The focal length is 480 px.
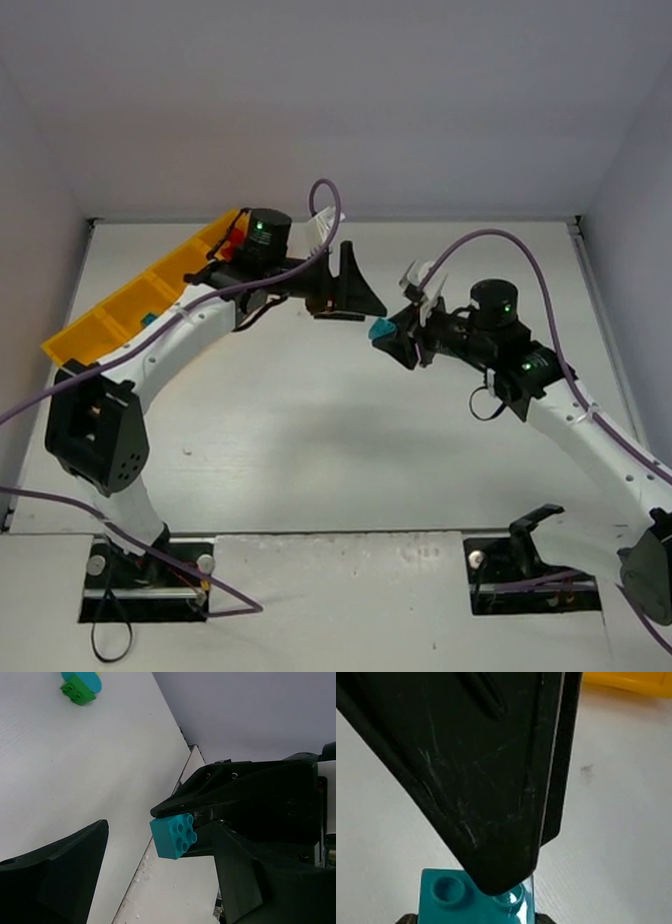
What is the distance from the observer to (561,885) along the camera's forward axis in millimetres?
395

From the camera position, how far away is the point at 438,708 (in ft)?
0.307

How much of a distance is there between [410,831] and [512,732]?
1.089ft

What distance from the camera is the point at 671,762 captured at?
46.8 cm

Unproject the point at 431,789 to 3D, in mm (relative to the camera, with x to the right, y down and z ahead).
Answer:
(-15, -1, 96)

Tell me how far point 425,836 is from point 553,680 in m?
0.333

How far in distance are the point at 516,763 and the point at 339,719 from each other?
16.40 inches

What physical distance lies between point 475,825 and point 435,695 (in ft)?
0.085

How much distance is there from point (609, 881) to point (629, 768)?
0.118m

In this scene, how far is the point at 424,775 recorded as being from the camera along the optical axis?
0.095 m

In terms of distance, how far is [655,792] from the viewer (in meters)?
0.450

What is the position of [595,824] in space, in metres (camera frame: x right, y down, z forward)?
(0.080, 0.024, 0.428)

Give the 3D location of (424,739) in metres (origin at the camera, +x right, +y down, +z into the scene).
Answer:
(-0.016, -0.011, 0.095)

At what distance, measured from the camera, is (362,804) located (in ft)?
1.386

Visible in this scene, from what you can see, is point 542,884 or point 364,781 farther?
point 364,781

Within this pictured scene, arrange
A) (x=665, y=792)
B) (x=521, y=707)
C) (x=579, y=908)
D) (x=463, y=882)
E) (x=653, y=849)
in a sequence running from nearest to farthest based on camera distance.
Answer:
1. (x=521, y=707)
2. (x=463, y=882)
3. (x=579, y=908)
4. (x=653, y=849)
5. (x=665, y=792)

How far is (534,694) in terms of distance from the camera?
92 mm

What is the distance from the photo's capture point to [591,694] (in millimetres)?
506

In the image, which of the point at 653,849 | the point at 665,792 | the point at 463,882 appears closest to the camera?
the point at 463,882

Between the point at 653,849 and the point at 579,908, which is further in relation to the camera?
the point at 653,849

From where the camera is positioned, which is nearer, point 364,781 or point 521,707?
point 521,707

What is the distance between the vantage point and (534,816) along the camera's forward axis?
3.73 inches

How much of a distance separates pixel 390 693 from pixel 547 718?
31 mm
